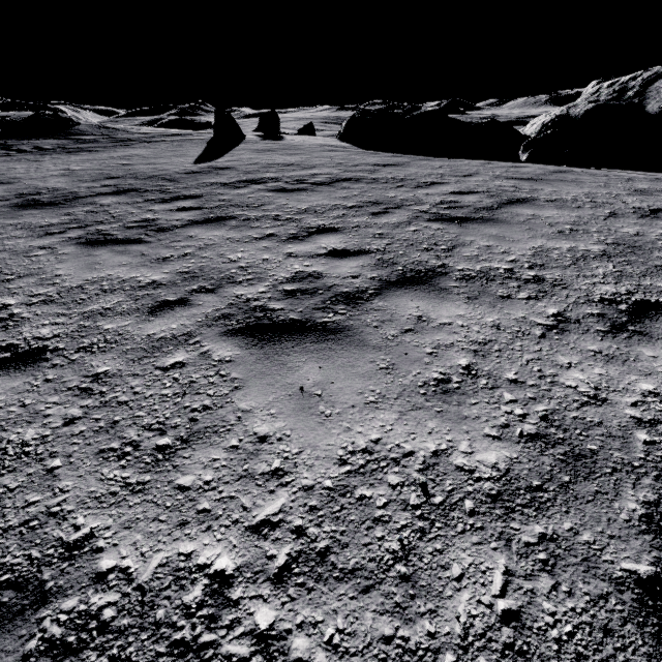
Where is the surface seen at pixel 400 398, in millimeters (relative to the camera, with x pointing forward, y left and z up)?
(2346, -495, -480)

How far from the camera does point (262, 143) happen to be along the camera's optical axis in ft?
50.5

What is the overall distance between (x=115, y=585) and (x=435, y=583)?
1430 millimetres

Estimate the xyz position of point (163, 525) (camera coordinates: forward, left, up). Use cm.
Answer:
(169, 86, -100)

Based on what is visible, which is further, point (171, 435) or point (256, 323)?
point (256, 323)

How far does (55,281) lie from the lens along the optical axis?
4195mm

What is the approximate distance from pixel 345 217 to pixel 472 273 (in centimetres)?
280

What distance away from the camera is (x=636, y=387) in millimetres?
2354

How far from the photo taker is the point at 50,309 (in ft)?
11.9

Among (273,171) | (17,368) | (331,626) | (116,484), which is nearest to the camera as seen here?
(331,626)

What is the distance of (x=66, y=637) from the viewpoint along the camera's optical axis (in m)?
1.35

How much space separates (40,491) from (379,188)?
7.71m

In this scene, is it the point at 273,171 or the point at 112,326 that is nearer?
the point at 112,326

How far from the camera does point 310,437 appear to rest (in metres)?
2.11

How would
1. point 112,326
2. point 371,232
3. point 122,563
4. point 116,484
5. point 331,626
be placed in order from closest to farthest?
point 331,626 → point 122,563 → point 116,484 → point 112,326 → point 371,232

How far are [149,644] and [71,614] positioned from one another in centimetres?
39

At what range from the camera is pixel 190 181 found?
30.0ft

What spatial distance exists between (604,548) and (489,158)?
1963cm

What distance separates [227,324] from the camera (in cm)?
324

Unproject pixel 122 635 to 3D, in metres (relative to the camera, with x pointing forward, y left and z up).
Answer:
(1.35, 0.85, -1.24)

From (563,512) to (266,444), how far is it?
1.64 m

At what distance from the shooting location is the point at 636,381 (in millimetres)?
2404

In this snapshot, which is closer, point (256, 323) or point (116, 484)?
point (116, 484)
